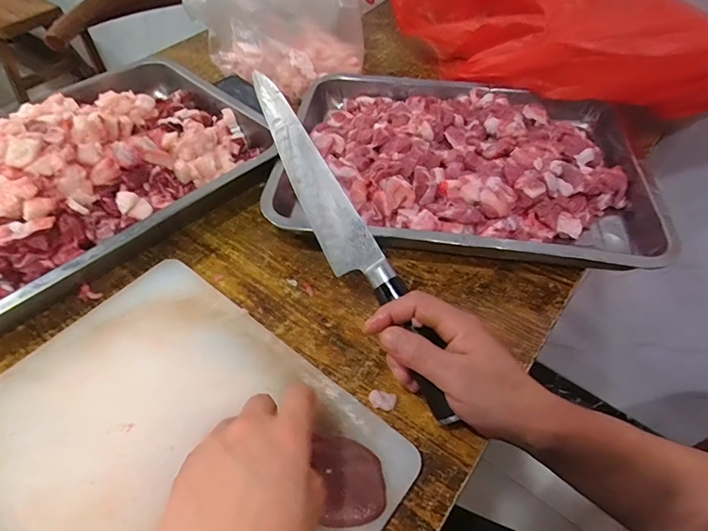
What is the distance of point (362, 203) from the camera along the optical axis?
435mm

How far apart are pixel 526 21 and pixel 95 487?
628mm

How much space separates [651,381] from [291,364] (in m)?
0.873

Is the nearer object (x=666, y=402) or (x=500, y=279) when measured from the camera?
(x=500, y=279)

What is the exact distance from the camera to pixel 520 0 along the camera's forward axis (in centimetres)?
57.1

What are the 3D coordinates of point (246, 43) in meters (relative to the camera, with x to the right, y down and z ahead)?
(-0.141, -0.290, 0.573)

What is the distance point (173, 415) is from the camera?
32.5cm

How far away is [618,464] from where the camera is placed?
0.956 ft

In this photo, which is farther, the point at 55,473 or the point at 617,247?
the point at 617,247

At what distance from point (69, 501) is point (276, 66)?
513 mm

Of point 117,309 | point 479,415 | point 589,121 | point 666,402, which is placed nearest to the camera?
point 479,415

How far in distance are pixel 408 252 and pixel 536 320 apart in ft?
0.434

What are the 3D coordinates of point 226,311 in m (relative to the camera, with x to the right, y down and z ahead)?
(-0.110, 0.039, 0.378)

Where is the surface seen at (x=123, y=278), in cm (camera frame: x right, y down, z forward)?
(-21.9, 1.2, 41.7)

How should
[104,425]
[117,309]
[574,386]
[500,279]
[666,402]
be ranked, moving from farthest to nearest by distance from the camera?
[574,386] → [666,402] → [500,279] → [117,309] → [104,425]

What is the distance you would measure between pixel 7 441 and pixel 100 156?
0.821ft

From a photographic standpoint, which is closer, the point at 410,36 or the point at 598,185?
the point at 598,185

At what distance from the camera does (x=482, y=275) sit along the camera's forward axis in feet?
1.378

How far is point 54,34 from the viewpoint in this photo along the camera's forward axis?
871mm

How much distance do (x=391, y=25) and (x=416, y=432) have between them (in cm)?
65.2

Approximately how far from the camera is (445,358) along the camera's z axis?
28.8 centimetres

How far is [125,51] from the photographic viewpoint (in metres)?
1.660

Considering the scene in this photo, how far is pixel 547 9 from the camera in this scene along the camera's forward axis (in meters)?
0.540
